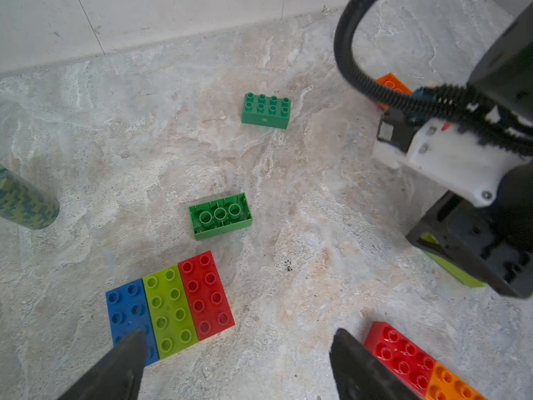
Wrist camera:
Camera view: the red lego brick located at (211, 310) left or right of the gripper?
Left, judging by the image.
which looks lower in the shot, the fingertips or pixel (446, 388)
Pixel (446, 388) is lower in the shot.
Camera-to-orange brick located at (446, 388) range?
0.186 m.
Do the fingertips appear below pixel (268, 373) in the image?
No.
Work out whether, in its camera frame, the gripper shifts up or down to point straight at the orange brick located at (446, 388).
Move the hand down.
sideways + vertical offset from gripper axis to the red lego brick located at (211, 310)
Move 0.023 m to the left and 0.064 m down.
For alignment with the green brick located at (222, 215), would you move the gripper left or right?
Left, that's it.
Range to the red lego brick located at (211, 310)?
Close to 0.184 m.
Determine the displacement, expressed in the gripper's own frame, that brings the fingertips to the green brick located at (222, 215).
Measured from the fingertips in the tool frame, the green brick located at (222, 215) lies 0.019 m to the left, 0.029 m down and 0.153 m forward.
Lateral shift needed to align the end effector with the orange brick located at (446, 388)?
0.173 m to the right or so.
